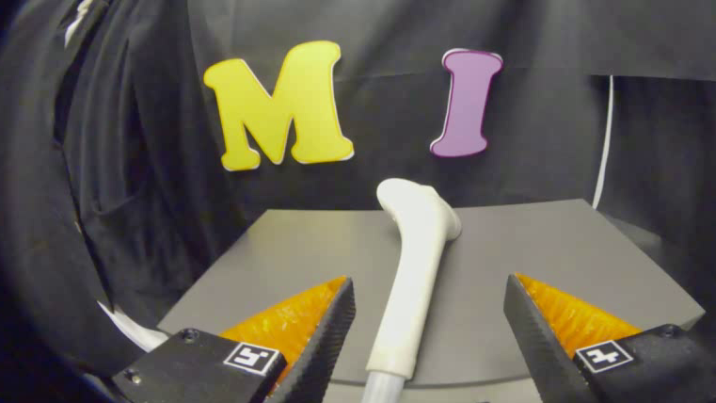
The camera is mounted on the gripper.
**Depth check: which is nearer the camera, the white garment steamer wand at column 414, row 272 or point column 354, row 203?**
The white garment steamer wand at column 414, row 272

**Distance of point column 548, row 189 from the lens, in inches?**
Approximately 27.5 in

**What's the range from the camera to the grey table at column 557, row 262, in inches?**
Approximately 10.9 in

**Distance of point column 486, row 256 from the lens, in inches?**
Approximately 12.6 in

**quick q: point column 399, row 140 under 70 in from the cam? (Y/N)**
Y

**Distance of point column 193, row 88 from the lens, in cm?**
Approximately 31.0 cm

